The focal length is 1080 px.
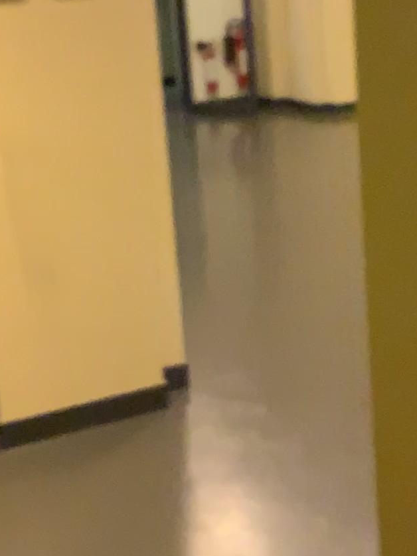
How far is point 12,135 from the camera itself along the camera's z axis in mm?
3265

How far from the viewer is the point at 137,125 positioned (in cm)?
347

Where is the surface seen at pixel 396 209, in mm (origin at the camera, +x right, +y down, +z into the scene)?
(117, -42, 667)

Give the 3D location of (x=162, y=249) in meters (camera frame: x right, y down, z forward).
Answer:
(-0.15, -0.09, 3.59)

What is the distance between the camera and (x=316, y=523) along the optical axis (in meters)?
2.85

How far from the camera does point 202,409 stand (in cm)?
364

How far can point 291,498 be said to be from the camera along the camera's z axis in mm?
2987

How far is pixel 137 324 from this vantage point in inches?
141

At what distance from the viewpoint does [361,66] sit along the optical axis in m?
0.67

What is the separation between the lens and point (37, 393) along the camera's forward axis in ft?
11.5

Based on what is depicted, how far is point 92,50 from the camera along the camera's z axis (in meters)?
3.29
